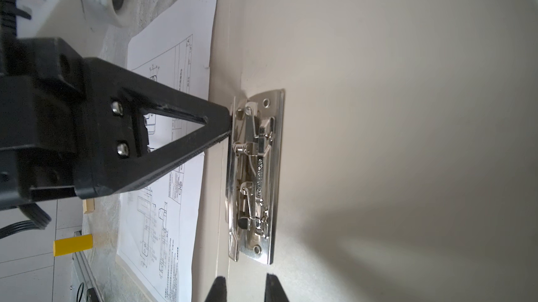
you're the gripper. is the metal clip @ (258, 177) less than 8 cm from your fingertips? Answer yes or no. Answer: yes
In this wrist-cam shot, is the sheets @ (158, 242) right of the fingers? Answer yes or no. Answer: no
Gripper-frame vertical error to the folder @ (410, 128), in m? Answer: It's 0.060 m up in the gripper's frame.
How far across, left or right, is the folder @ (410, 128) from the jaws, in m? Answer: 0.068 m right, approximately.
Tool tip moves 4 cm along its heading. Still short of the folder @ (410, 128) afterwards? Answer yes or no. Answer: no
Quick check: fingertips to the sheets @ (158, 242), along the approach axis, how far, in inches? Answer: Estimated 4.6 in.
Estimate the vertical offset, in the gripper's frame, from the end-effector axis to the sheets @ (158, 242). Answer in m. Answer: It's 0.099 m down.
